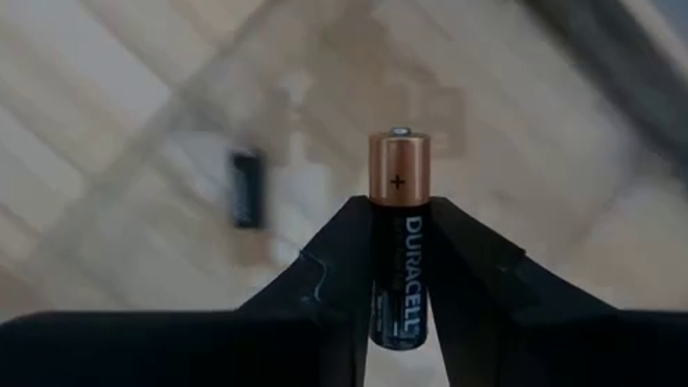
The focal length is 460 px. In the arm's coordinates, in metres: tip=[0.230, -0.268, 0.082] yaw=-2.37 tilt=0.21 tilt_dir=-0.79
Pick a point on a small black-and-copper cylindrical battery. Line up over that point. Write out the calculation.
Small black-and-copper cylindrical battery: at (399, 145)
Spot straight below the gripper: (392, 216)
Error right in the picture ≈ 0.000 m
Error up in the picture ≈ 0.018 m
Picture right, in the arm's axes = (cos(yaw), sin(yaw)) = (cos(-2.37), sin(-2.37)) = (-0.717, -0.697)
Picture up, in the arm's axes = (-sin(yaw), cos(yaw)) = (0.697, -0.717)
Move = error right × picture right + error up × picture up = 0.000 × (-0.717, -0.697) + 0.018 × (0.697, -0.717) = (0.013, -0.013) m
Target = tip + move = (0.230, -0.268) + (0.013, -0.013) = (0.243, -0.281) m
Length of the move = √(0.013² + (-0.013)²) = 0.018 m
Lined up to begin with (within 0.02 m)? 0.018 < 0.02, so yes
